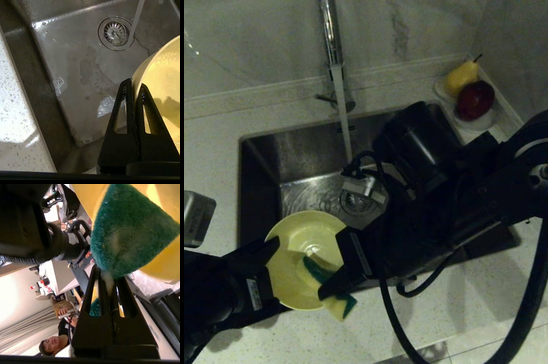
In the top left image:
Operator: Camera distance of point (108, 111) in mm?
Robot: Approximately 461mm.
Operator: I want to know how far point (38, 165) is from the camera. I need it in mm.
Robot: I'd estimate 224mm.
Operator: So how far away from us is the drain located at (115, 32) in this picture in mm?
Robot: Roughly 513mm.
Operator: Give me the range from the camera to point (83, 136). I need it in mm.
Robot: Somewhere near 440mm.
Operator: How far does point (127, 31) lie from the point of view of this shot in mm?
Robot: The depth is 515mm.
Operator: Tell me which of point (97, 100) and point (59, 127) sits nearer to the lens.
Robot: Point (59, 127) is in front.
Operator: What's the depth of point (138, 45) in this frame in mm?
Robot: The depth is 505mm.
